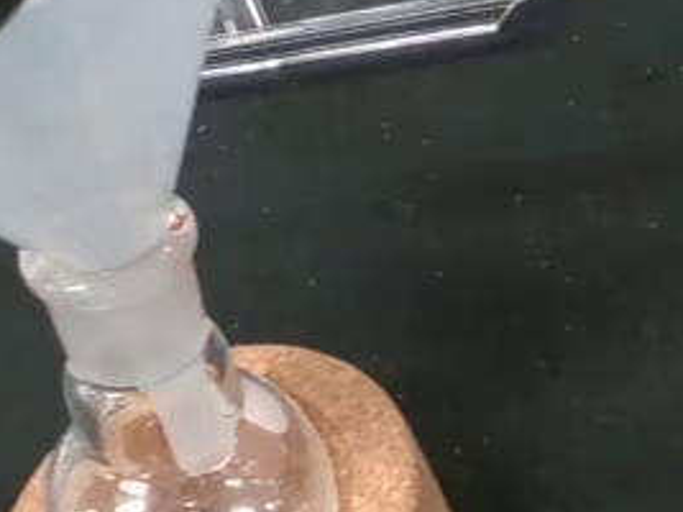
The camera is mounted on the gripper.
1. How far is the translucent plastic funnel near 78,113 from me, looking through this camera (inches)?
About 7.3 in.
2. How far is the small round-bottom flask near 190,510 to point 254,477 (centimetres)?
About 1.2 cm.
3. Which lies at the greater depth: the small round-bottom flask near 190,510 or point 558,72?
Point 558,72.
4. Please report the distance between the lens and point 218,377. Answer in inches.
About 9.5 in.
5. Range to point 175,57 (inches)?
About 7.5 in.
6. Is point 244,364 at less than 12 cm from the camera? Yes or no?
No.
